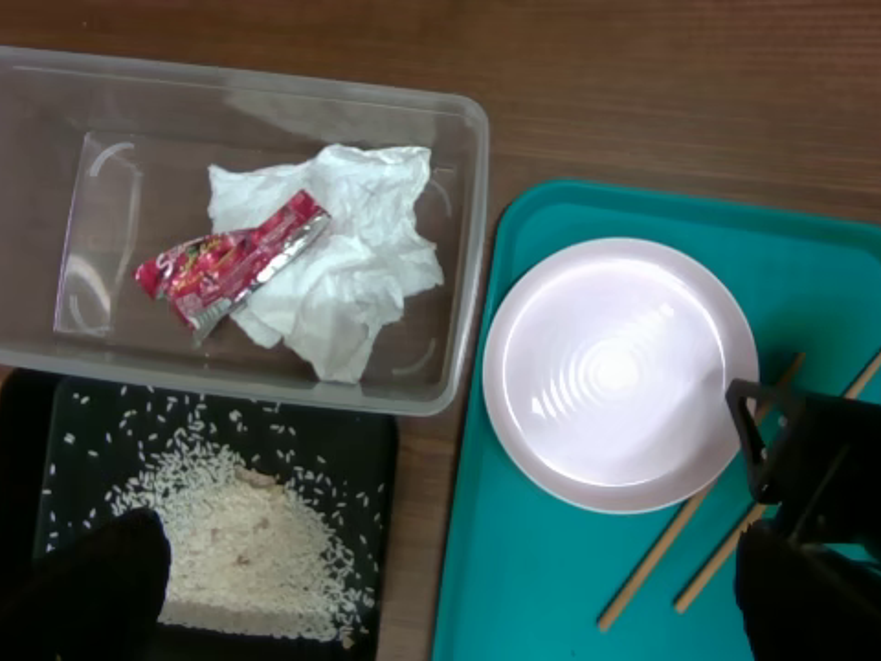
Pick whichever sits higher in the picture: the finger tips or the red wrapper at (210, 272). The red wrapper at (210, 272).
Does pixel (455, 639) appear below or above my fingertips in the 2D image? Below.
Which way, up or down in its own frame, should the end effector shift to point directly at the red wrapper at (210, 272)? Down.
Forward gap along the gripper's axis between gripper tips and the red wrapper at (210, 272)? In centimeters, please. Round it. About 31 centimeters.
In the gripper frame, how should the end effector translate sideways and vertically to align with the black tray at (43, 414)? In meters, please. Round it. Left 0.30 meters, then down 0.17 meters.
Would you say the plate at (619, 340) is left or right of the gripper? Right.
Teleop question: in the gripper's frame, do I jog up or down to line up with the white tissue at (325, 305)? Down.
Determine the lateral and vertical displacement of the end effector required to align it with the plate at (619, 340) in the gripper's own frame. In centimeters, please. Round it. Right 12 centimeters, then down 12 centimeters.
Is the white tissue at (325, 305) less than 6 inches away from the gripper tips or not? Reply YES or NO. NO.
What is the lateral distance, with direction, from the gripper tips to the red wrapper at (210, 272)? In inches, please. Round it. Left 7 inches.
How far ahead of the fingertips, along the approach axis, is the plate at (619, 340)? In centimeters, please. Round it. About 31 centimeters.
